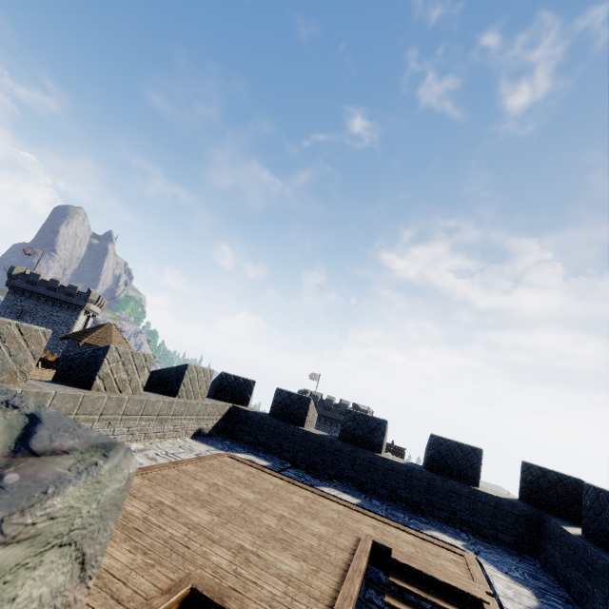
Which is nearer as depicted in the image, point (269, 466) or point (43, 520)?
point (43, 520)

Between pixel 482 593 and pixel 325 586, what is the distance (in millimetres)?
2715

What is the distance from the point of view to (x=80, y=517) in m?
0.60

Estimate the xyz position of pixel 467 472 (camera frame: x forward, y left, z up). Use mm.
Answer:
(8227, -4409, -4537)

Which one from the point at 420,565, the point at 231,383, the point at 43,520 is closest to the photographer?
the point at 43,520

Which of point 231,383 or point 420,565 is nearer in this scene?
point 420,565

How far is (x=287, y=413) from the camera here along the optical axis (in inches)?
403

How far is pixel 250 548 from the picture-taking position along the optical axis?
4.20m

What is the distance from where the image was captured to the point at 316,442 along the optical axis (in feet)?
30.8

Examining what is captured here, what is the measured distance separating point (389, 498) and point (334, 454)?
183 centimetres

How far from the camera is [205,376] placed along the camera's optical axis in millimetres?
9477

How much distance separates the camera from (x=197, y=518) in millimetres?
4598

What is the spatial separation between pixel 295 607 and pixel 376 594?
471 centimetres

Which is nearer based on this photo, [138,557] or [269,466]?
[138,557]

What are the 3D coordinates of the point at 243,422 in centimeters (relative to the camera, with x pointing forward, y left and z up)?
(1034, 208, -399)

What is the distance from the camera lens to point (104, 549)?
67 cm

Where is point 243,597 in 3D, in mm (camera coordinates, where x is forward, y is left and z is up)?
(3268, 659, -3140)

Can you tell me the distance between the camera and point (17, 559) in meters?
0.51

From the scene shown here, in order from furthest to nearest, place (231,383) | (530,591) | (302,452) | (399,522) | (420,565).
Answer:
(231,383), (302,452), (399,522), (530,591), (420,565)

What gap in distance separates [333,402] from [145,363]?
149ft

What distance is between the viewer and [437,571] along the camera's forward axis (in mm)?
4930

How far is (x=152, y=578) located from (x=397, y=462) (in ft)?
23.0

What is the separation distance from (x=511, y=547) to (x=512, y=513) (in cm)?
73
